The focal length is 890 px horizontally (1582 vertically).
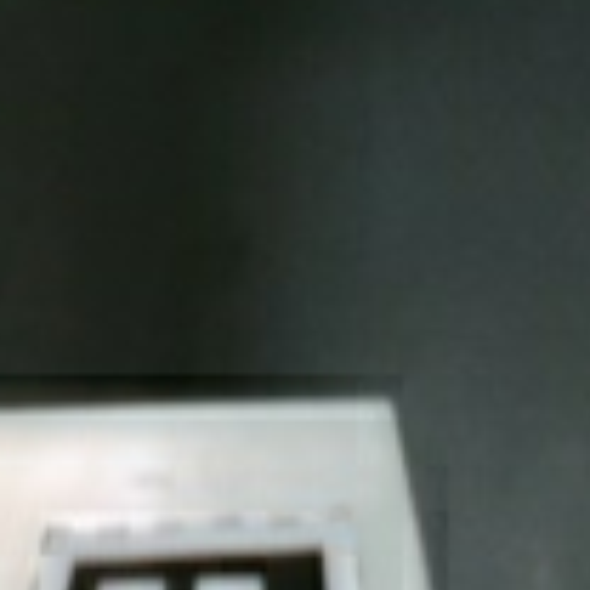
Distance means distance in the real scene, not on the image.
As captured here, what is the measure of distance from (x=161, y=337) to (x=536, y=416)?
56 millimetres

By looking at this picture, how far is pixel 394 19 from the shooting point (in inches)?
4.89

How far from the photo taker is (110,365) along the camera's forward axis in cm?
13.2

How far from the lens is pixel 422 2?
12.4 cm

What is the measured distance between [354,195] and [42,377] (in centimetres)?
4.8

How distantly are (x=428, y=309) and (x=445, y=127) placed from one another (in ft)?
0.050

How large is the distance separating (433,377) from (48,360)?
5.7cm

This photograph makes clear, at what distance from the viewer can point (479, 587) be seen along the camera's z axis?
14.0 cm

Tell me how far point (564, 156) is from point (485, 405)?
0.078ft

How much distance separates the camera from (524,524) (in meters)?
0.139

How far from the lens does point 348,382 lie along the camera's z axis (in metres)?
0.134

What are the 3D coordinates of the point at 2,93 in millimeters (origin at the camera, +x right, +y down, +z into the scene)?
(-41, -16, 124)

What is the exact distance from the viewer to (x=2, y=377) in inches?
5.18

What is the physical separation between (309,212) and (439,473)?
0.031 meters

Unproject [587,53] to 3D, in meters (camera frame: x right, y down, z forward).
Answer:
(0.041, -0.019, 0.126)

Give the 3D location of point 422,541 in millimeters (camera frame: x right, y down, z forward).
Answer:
(20, 21, 138)

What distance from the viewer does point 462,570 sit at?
5.50 inches

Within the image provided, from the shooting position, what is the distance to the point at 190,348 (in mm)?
132
